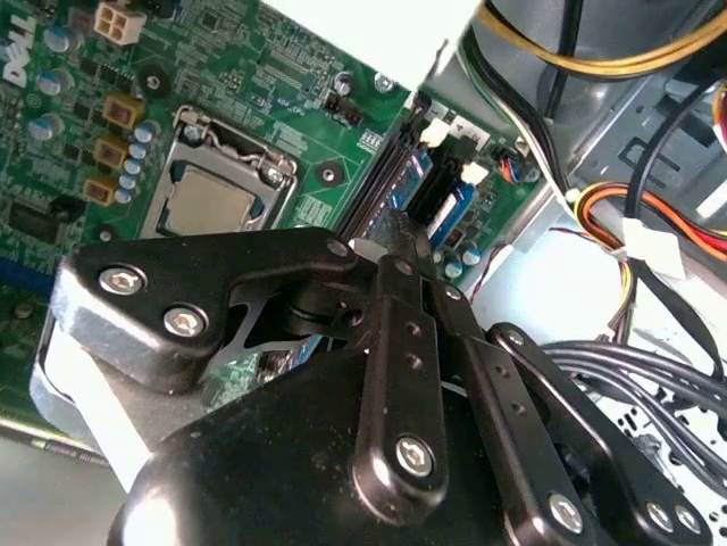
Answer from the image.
Operator: Work out how far the point at (161,253) is from the camera's viewpoint.
Robot: 3.4 inches
Operator: Roughly how far is the point at (512,205) from the point at (161,253) in the actual scene?
Robot: 6.1 inches
Operator: Depth estimate for the point at (512,212), please.
Robot: 7.9 inches
Operator: Determine whether the point at (110,494) is positioned farther from the camera than the point at (512,205). (Y/N)
Robot: Y
Operator: what's the real distance the point at (110,494) to the point at (512,212)
Robot: 9.8 inches
